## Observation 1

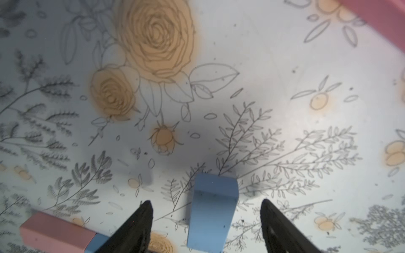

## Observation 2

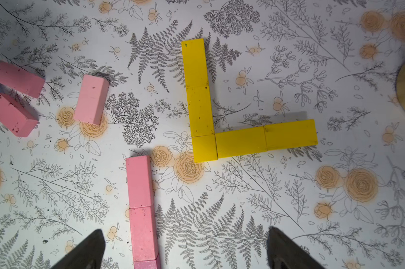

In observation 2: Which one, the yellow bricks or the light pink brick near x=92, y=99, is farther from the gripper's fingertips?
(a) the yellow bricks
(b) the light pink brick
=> (b)
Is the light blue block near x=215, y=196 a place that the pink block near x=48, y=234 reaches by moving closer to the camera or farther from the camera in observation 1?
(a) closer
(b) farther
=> (a)
